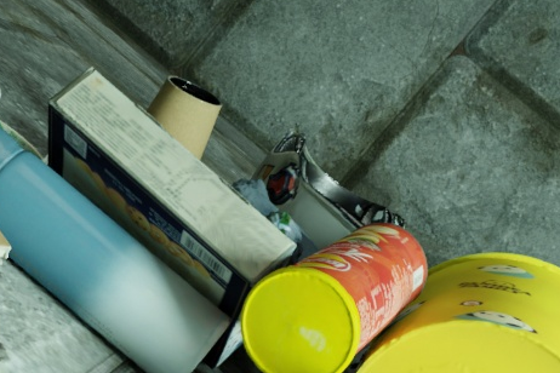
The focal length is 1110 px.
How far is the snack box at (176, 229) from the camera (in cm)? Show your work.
Opposite edges: (47, 113), (249, 292)
Real size ≈ 18.9 cm
Apparent size = √((249 − 47)² + (292 − 113)²) = 270 px
Depth = focal length × real size / apparent size = 1110 × 18.9 / 270 = 77.7 cm
